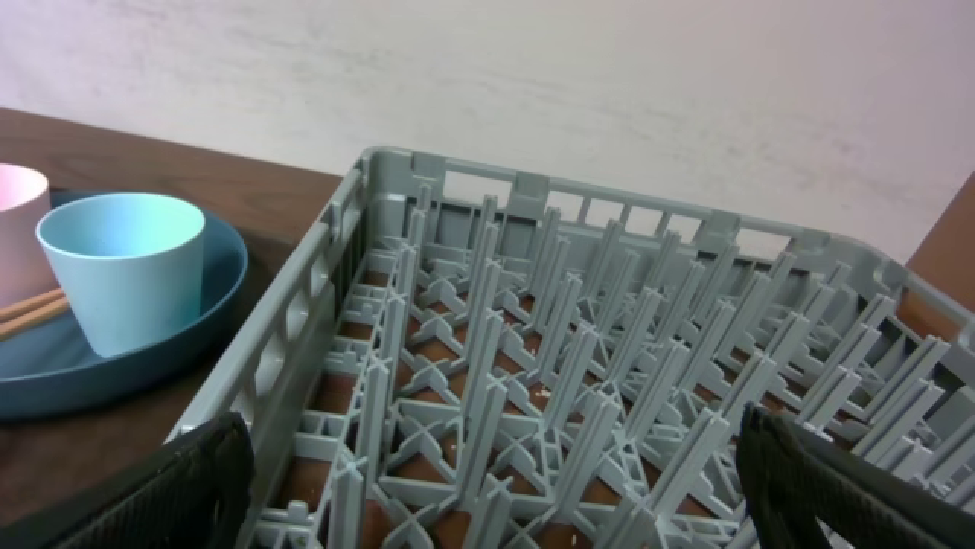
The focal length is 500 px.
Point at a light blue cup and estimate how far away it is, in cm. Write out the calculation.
Position in the image: (119, 238)
Opposite edges: (105, 195), (171, 334)
Size in the image = √((171 − 105)² + (334 − 195)²) = 154 px
Real size ≈ 8.9 cm
Depth = focal length × real size ÷ size in the image = 500 × 8.9 ÷ 154 = 28.9 cm
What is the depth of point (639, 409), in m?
0.310
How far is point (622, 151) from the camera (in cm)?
57.3
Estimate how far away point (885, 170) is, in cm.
57.0
